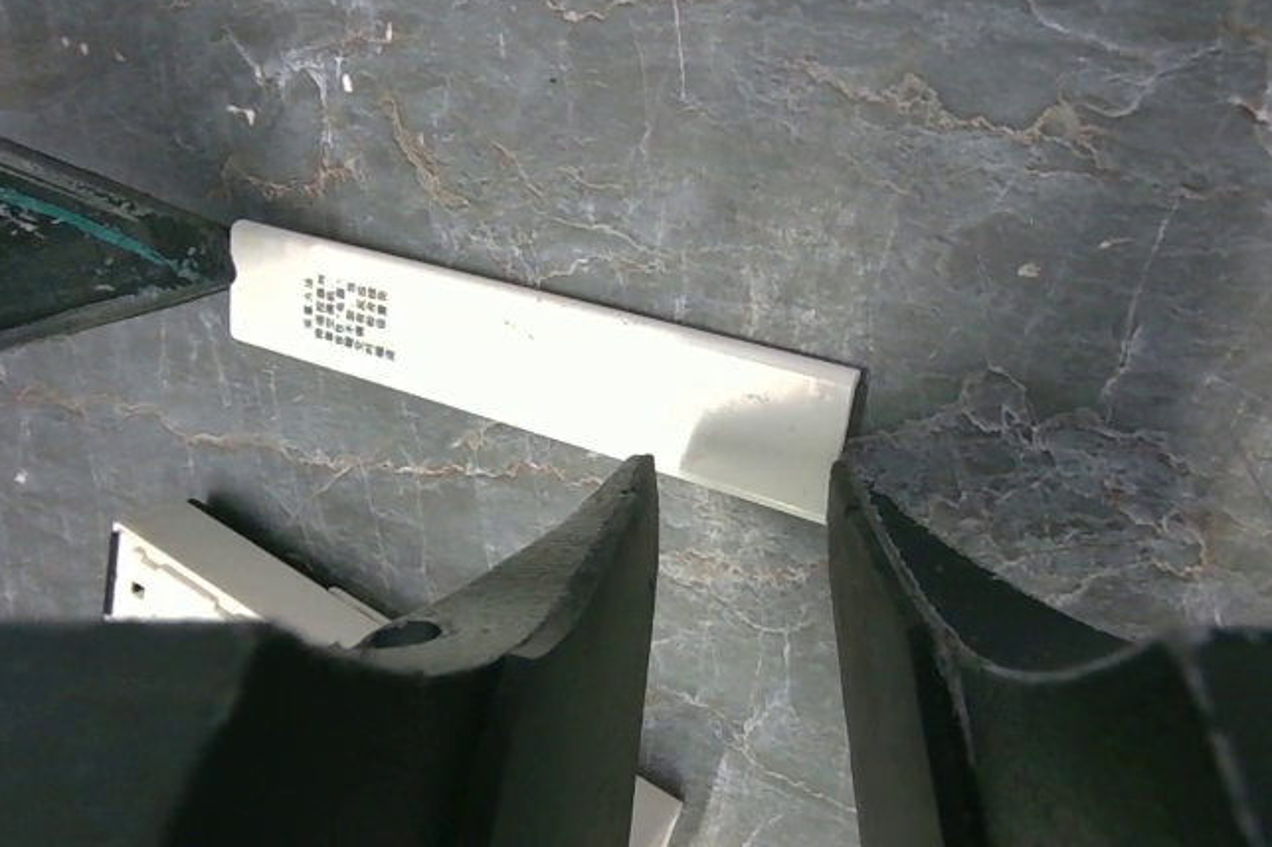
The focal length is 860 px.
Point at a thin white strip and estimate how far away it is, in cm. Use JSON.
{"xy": [606, 380], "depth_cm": 16.6}
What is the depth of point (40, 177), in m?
0.160
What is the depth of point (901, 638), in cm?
7.4
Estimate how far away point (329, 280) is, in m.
0.188
